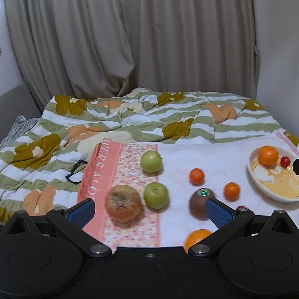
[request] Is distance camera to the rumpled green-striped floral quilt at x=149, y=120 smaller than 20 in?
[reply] Nope
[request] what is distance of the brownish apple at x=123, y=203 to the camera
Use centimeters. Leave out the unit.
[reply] 30
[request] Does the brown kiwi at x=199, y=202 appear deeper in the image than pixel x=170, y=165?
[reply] Nope
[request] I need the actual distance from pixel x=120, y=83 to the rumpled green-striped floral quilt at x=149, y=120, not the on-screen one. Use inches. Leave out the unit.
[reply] 24
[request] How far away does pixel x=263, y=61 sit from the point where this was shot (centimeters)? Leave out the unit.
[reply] 107
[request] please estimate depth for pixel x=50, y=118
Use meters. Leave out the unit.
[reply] 1.03
